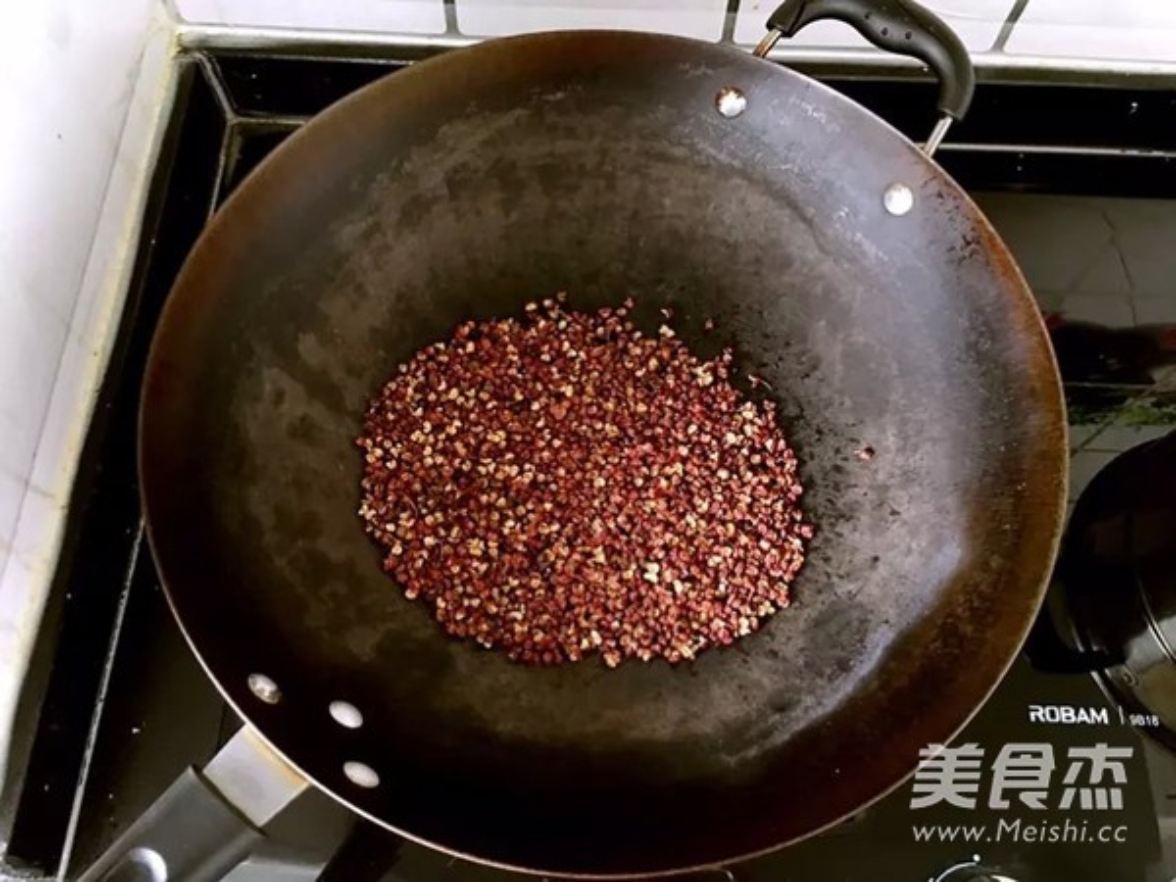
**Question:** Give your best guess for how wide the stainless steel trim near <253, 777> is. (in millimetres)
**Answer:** My estimate is 28 mm.

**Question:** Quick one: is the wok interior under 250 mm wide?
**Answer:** no

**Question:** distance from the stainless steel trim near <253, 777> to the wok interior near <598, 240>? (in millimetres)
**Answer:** I get 258 mm.

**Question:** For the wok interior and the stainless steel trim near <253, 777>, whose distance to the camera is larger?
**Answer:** I think the wok interior.

